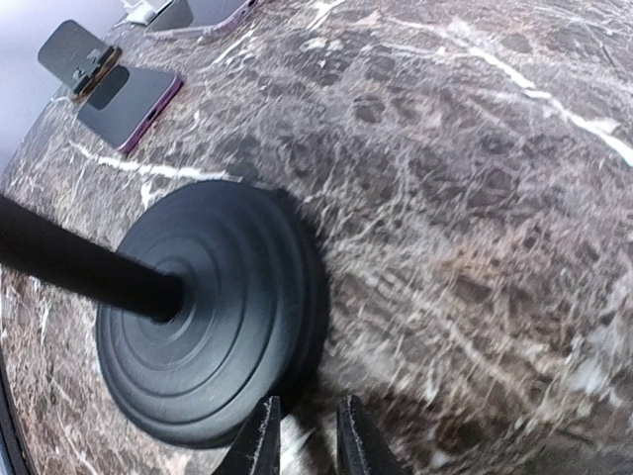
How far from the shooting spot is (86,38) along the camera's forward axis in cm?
29.8

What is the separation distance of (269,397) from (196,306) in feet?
0.141

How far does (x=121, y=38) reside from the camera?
363mm

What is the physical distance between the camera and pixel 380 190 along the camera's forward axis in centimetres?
12.3

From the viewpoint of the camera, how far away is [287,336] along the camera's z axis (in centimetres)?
10.1

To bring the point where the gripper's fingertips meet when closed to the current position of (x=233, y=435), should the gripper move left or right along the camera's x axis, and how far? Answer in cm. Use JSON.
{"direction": "left", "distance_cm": 2.4}

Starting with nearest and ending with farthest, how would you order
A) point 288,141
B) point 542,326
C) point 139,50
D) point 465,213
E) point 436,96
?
point 542,326 < point 465,213 < point 436,96 < point 288,141 < point 139,50

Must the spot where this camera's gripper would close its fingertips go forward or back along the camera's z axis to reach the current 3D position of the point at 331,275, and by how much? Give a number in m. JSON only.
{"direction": "forward", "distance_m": 0.024}

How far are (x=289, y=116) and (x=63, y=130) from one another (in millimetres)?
315

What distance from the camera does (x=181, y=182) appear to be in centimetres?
16.9

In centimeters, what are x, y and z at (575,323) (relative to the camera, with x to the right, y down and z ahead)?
(8.2, 2.6, 7.9)

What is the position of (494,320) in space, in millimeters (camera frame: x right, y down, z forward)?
(57, 25, 90)

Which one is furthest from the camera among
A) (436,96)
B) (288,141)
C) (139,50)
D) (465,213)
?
(139,50)

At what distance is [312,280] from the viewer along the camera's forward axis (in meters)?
0.110

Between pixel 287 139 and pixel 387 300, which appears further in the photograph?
pixel 287 139

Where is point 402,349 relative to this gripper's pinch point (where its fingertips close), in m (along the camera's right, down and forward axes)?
(0.029, -0.018, 0.005)

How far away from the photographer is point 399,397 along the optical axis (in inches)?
3.67

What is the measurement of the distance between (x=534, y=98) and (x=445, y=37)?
0.058m

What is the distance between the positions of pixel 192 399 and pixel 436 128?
135 millimetres

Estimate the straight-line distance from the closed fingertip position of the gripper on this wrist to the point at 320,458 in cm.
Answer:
1.9

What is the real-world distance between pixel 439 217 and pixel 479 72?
0.246ft

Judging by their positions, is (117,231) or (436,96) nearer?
(436,96)

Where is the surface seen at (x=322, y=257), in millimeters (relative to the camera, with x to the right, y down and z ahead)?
(6, 7, 121)

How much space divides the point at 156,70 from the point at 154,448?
0.845 feet

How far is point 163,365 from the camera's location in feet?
0.361

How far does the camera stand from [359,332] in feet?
0.347

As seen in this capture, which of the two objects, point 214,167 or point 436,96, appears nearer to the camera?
point 436,96
